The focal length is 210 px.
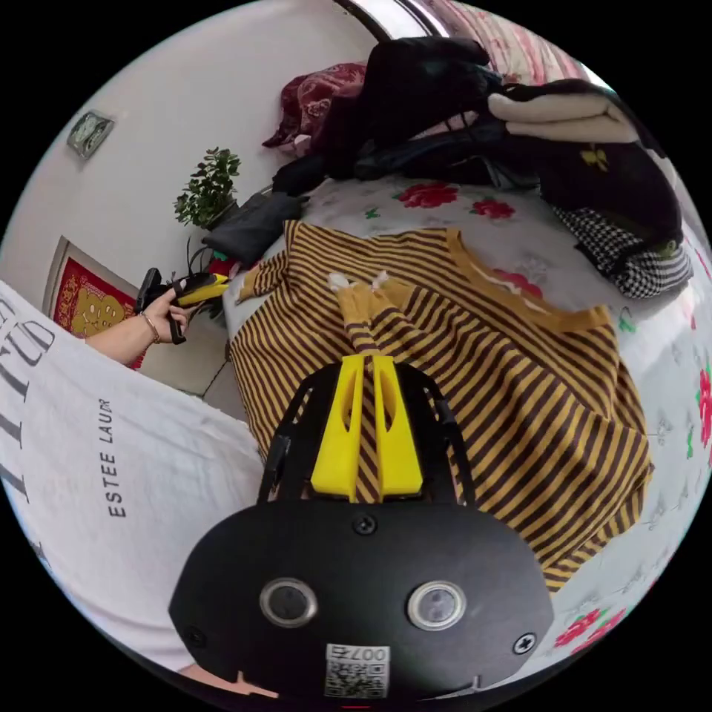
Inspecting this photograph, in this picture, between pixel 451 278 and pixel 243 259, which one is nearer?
pixel 451 278

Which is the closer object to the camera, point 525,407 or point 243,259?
point 525,407

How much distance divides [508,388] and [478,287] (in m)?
0.112

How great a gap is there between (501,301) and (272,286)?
1.159ft

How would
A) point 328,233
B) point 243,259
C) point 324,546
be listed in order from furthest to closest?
point 243,259 > point 328,233 > point 324,546

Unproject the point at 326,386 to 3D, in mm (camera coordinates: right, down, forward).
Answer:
(-14, 11, 96)

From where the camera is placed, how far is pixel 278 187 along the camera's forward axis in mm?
586

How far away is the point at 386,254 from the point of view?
0.837 feet

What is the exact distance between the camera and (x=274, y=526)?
0.042 m

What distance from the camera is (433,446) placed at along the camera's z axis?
0.223ft

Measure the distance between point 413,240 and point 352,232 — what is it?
14.3 centimetres

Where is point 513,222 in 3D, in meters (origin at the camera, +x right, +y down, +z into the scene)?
(0.220, -0.196, 0.203)

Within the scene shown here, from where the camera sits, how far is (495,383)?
0.135m

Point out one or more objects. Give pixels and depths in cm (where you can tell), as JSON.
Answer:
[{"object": "potted plant", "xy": [208, 188]}, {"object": "hoodie", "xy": [482, 386], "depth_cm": 14.0}, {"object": "bed cover", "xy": [667, 371]}]

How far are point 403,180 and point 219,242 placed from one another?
1.553 feet

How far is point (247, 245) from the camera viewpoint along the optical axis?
0.424 meters

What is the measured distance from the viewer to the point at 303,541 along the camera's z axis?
1.56 inches

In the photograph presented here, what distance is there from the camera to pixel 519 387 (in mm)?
121
